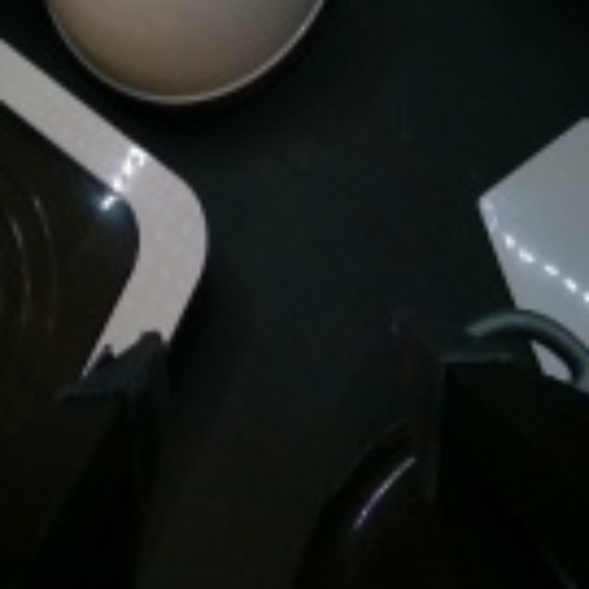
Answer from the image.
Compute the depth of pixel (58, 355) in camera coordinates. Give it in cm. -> 21.5 cm.
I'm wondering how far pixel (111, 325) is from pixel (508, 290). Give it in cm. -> 14.3 cm.
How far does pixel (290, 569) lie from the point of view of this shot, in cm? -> 24.3 cm.
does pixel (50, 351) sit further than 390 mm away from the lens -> No.
